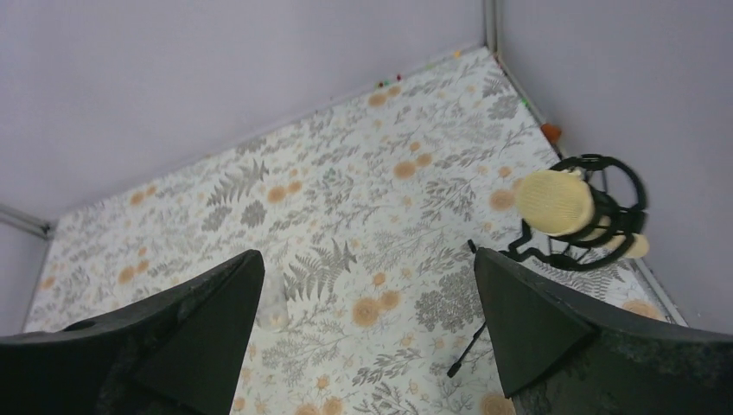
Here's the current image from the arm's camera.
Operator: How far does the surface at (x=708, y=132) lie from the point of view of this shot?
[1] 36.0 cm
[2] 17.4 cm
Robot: [1]
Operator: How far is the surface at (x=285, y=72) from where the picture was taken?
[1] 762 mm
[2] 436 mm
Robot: [1]
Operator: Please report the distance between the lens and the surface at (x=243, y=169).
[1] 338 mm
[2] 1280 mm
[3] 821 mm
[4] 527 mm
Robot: [3]
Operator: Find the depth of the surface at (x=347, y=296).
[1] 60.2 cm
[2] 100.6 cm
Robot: [1]
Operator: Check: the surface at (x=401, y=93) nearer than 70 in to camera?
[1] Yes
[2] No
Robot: [1]
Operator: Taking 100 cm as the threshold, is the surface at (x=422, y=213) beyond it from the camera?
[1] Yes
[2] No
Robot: [2]
